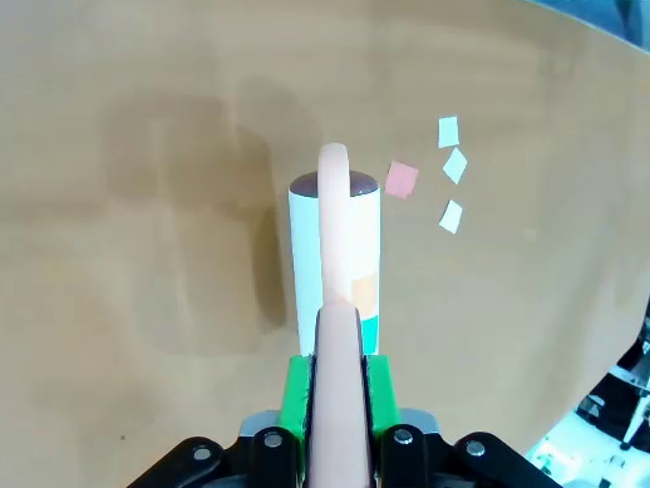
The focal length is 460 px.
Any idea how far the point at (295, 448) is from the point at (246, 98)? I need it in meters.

0.173

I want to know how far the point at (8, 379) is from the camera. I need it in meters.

0.180

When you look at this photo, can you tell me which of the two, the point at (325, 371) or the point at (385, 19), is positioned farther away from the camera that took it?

point at (385, 19)

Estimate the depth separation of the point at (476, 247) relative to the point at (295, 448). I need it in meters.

0.258

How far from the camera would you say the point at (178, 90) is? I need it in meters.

0.198

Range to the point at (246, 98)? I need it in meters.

0.219

